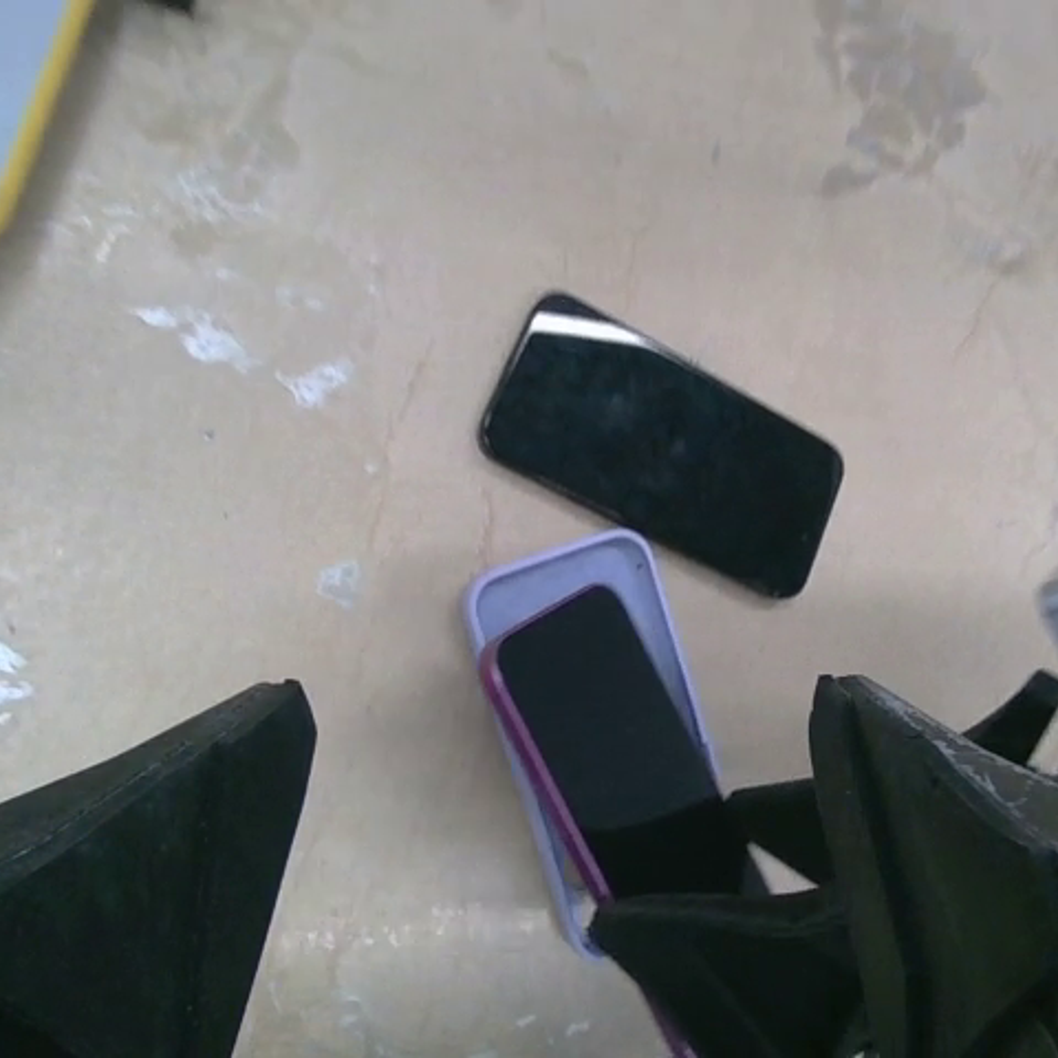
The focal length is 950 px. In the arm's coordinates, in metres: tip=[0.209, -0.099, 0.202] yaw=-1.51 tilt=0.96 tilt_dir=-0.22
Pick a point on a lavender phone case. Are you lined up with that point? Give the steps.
Lavender phone case: at (525, 585)
Where the gripper would land, going straight down: (380, 648)
Gap right in the picture ≈ 0.052 m
Gap up in the picture ≈ 0.023 m
Picture right, in the arm's axes = (cos(yaw), sin(yaw)) = (cos(-1.51), sin(-1.51)) = (0.061, -0.998)
Picture up, in the arm's axes = (-sin(yaw), cos(yaw)) = (0.998, 0.061)
Move = gap right × picture right + gap up × picture up = 0.052 × (0.061, -0.998) + 0.023 × (0.998, 0.061) = (0.026, -0.050) m
New position = tip + move = (0.209, -0.099) + (0.026, -0.050) = (0.235, -0.149) m
Length of the move = √(0.026² + (-0.050)²) = 0.056 m
Lined up (within 0.02 m)? 0.056 ≥ 0.02, so no
